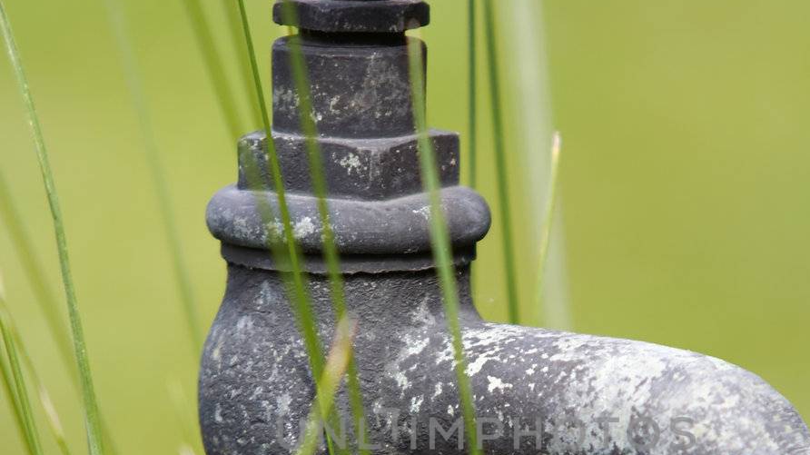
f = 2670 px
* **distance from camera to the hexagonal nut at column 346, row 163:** 38.3 centimetres.
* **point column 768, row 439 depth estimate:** 36.2 centimetres.
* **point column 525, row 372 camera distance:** 38.1 centimetres.
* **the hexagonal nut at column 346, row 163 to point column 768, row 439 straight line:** 7.3 centimetres.
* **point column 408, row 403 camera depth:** 38.9 centimetres.
